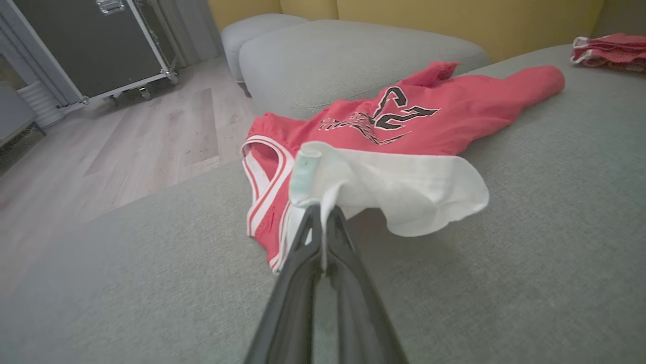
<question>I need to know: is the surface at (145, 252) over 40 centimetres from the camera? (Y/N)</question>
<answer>N.</answer>
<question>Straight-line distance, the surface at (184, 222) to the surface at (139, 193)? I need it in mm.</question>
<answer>About 971 millimetres, straight-line.</answer>
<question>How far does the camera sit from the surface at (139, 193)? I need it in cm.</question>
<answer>The depth is 100.6 centimetres.</answer>
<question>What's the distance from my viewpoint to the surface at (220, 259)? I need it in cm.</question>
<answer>Its depth is about 21.1 centimetres.</answer>
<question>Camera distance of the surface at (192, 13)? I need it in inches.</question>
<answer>About 103.1 inches.</answer>
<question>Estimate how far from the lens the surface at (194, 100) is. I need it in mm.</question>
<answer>It's about 1788 millimetres away.</answer>
